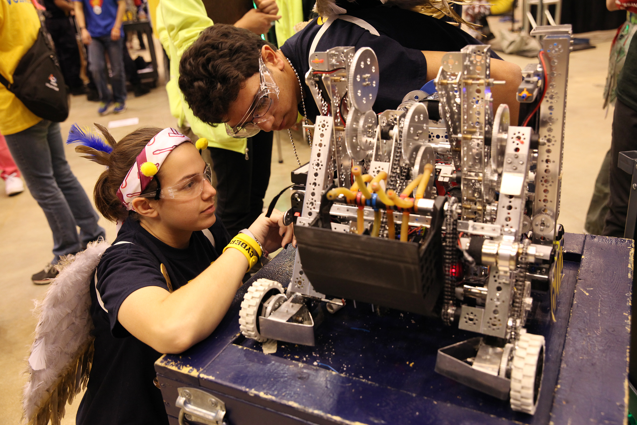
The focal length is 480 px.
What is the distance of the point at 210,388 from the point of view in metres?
1.00

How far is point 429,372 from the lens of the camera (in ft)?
3.08

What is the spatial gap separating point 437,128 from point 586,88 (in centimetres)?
488

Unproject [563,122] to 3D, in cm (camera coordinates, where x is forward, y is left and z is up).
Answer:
(90, -46, 17)

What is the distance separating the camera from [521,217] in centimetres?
88

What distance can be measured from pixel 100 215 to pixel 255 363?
2915mm

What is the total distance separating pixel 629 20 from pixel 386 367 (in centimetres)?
206

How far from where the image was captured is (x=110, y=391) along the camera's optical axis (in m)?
1.24

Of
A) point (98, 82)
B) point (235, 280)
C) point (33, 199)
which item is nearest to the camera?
point (235, 280)

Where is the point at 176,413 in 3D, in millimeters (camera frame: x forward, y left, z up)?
(1076, 321, -452)

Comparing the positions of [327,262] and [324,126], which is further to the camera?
[324,126]

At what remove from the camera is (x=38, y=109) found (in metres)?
2.29

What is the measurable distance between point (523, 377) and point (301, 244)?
433 millimetres

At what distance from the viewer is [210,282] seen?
110 cm

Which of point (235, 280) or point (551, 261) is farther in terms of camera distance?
point (235, 280)

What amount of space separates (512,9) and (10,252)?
7.42 meters

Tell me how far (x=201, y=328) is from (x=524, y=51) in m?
6.51

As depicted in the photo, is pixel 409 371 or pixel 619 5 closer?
pixel 409 371

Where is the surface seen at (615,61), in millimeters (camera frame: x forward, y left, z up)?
(2178, -1353, 689)

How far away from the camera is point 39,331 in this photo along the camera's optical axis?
117 centimetres

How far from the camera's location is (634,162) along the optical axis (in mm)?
1437

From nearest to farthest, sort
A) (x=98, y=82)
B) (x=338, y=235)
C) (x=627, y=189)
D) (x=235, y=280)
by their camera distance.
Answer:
(x=338, y=235)
(x=235, y=280)
(x=627, y=189)
(x=98, y=82)

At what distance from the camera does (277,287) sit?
1104mm
